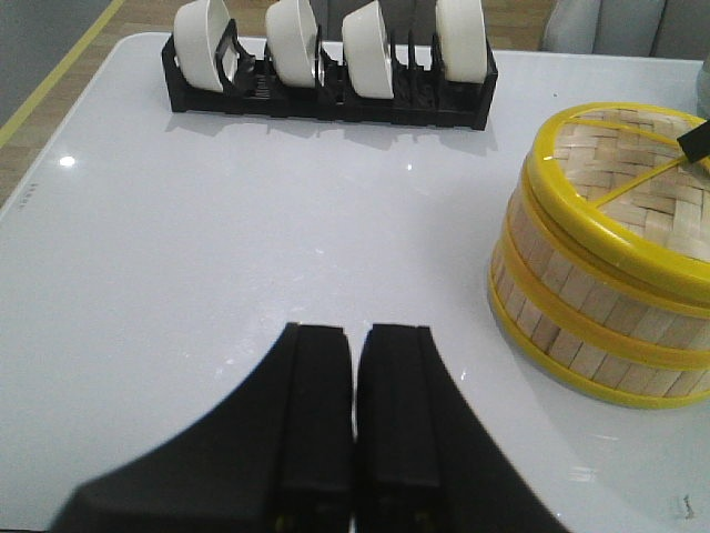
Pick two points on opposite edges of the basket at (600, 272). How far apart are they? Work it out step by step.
Actual span: about 24.2 cm
Edges: (599, 103), (599, 396)
Apparent span = 396 - 103 = 293 px
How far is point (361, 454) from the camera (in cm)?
8.5
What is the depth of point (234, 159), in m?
0.632
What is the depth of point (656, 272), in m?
0.339
